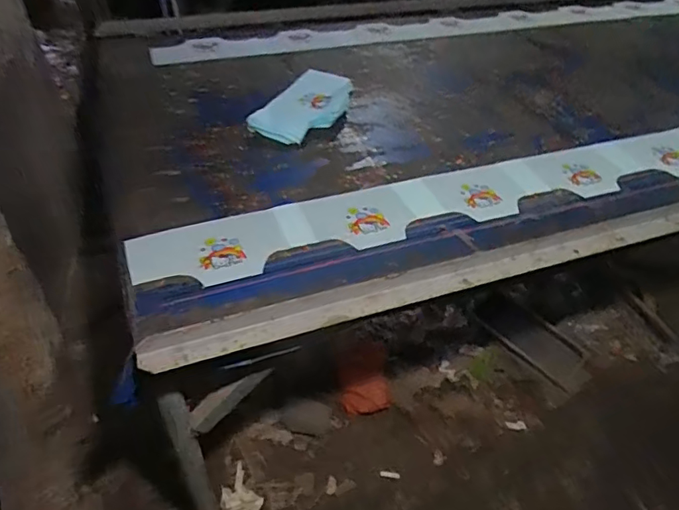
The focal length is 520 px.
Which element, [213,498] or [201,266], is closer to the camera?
[201,266]

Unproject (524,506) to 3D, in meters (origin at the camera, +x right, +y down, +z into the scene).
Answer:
(0.526, 0.715, 1.473)

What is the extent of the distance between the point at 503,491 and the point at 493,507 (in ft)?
0.17

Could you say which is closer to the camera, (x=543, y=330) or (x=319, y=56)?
(x=319, y=56)

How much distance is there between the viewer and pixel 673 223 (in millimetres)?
1035

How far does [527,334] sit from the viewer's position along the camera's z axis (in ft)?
6.50

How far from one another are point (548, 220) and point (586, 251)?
0.10 meters

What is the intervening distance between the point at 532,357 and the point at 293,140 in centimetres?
122.5

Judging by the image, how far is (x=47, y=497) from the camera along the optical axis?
4.689 feet

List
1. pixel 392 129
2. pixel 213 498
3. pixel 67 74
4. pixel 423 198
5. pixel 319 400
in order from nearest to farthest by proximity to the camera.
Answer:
pixel 423 198 < pixel 392 129 < pixel 213 498 < pixel 319 400 < pixel 67 74

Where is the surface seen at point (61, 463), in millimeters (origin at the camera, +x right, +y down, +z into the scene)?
(-815, 612, 1545)

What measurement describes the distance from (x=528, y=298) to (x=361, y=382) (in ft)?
2.84

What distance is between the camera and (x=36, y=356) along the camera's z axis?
56.01 inches

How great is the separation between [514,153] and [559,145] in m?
0.12

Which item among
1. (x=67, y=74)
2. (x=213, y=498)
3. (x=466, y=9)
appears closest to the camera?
(x=213, y=498)

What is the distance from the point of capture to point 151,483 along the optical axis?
59.02 inches

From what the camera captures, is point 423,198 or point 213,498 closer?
point 423,198

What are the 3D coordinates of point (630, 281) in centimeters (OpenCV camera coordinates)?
(118.9, 10.8, 211.0)

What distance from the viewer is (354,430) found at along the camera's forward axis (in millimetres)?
1651

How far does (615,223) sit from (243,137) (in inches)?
31.80

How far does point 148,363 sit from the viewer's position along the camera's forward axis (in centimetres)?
76.7

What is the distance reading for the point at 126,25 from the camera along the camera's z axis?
61.84 inches

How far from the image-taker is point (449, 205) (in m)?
1.07
